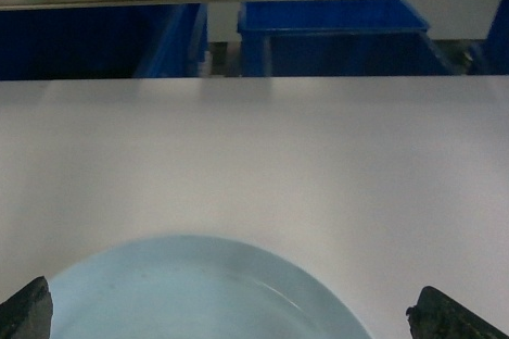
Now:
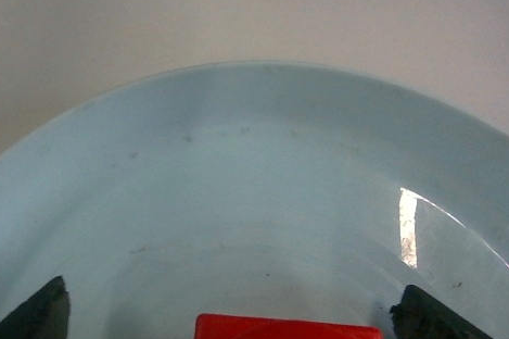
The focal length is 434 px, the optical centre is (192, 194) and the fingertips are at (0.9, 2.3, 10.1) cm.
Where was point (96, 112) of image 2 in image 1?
[92, 262]
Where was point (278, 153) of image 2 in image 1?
[193, 282]
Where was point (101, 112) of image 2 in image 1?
[95, 262]
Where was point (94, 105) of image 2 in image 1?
[91, 259]
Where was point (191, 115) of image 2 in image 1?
[145, 262]
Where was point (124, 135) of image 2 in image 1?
[107, 274]
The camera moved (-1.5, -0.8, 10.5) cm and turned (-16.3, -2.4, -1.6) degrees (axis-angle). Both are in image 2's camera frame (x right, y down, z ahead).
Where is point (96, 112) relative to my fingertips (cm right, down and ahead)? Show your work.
In image 1: (92, 262)
Lens distortion: small
Without the rotation = (92, 262) rotated by (16.3, 2.4, 1.6) degrees = (111, 135)
Parallax in y = 135 - 112 = 23 px
Pixels from centre = 135 - 194 = -59 px
Depth = (focal length * move down - pixels from centre * move ahead) / parallax = (434 * (-0.8) - (-59) * 10.5) / 23 = (-347.2 - (-619.5)) / 23 = 272.3 / 23 = 11.8 cm
Right of the camera = (x - centre x) * depth / focal length = (96 - 192) * 11.8 / 434 = -2.6 cm
Down from the camera = (y - centre y) * depth / focal length = (112 - 194) * 11.8 / 434 = -2.2 cm
Offset = (right, down, depth) - fingertips = (-2.6, -2.2, 11.8) - (0.9, 2.3, 10.1) = (-3.5, -4.5, 1.7) cm
If I closed now, would that point be between the fingertips? no
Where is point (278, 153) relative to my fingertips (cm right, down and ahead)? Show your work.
In image 1: (193, 282)
Lens distortion: small
Without the rotation = (193, 282) rotated by (16.3, 2.4, 1.6) degrees = (210, 158)
Parallax in x = 210 - 278 = -68 px
Pixels from centre = 210 - 192 = 18 px
Depth = (focal length * move right - pixels from centre * move ahead) / parallax = (434 * (-1.5) - 18 * 10.5) / (-68) = (-651 - 189) / (-68) = -840 / (-68) = 12.4 cm
Right of the camera = (x - centre x) * depth / focal length = (278 - 192) * 12.4 / 434 = 2.5 cm
Down from the camera = (y - centre y) * depth / focal length = (153 - 194) * 12.4 / 434 = -1.2 cm
Offset = (right, down, depth) - fingertips = (2.5, -1.2, 12.4) - (0.9, 2.3, 10.1) = (1.6, -3.5, 2.3) cm
If I closed now, would that point be between the fingertips? no
